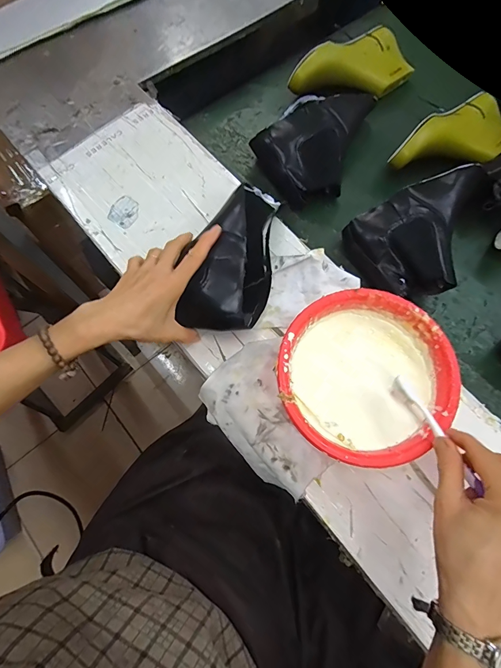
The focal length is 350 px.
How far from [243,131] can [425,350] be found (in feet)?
1.647

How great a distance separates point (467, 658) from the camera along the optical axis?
25.2 centimetres

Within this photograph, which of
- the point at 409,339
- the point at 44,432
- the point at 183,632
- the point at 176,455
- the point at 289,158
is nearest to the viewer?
the point at 183,632

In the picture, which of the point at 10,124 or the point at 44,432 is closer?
the point at 10,124

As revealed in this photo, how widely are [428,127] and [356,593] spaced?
0.673m

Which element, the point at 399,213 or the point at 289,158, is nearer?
the point at 399,213

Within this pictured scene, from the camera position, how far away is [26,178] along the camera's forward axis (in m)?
0.860

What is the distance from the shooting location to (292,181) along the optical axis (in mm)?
538

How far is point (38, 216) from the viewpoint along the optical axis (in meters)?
0.905

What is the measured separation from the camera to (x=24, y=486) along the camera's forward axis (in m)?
1.119

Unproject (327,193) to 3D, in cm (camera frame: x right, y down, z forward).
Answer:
(13.0, -23.6, 59.1)

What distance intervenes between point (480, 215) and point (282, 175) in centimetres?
32.5

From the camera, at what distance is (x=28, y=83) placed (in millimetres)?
617

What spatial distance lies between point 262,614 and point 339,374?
279 millimetres

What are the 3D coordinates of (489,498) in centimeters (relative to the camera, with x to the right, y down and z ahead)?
(18.8, 13.0, 27.6)

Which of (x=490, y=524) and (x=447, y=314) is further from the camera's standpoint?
(x=447, y=314)

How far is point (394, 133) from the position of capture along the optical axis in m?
0.649

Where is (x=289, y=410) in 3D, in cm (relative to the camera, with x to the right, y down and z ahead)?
(4.2, 8.2, 37.5)

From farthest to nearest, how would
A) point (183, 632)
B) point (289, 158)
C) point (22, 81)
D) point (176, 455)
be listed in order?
point (22, 81) > point (289, 158) > point (176, 455) > point (183, 632)

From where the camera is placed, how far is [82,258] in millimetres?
1067

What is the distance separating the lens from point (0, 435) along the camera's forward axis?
1179 mm

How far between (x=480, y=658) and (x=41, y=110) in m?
0.883

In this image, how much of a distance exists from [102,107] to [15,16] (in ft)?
0.887
